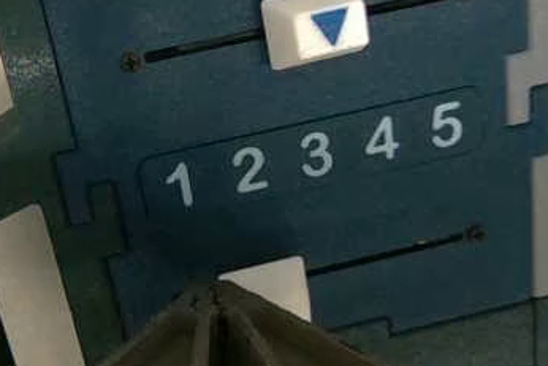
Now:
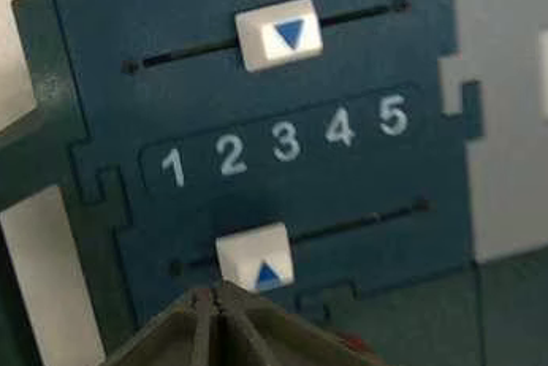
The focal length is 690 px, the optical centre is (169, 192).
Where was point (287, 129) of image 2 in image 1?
[319, 139]
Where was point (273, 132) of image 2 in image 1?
[302, 143]
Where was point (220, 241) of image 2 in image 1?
[228, 275]
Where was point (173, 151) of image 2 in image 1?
[180, 164]
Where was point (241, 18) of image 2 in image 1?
[268, 4]
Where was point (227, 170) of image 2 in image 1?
[244, 188]
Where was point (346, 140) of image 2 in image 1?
[388, 153]
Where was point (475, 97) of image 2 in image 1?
[547, 104]
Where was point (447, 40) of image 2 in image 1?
[517, 34]
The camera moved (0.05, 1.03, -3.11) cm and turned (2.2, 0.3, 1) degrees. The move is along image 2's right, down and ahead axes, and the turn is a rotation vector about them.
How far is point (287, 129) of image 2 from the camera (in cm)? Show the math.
In image 1: (319, 139)
Lens distortion: small
With the camera's turn undone = (319, 139) rotated by (-2.2, -0.3, -1) degrees = (314, 163)
Parallax in y = 163 - 129 = 34 px
Pixels from centre = 163 - 192 = -29 px
Depth = (focal length * move down - pixels from centre * move ahead) / parallax = (690 * 1.03 - (-29) * (-3.11)) / 34 = (710.7 - 90.19) / 34 = 620.51 / 34 = 18.3 cm
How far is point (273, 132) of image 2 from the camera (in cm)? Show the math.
In image 1: (302, 143)
Lens distortion: small
With the camera's turn undone = (302, 143) rotated by (-2.2, -0.3, -1) degrees = (297, 167)
Parallax in y = 167 - 132 = 35 px
Pixels from centre = 167 - 192 = -25 px
Depth = (focal length * move down - pixels from centre * move ahead) / parallax = (690 * 1.03 - (-25) * (-3.11)) / 35 = (710.7 - 77.75) / 35 = 632.95 / 35 = 18.1 cm
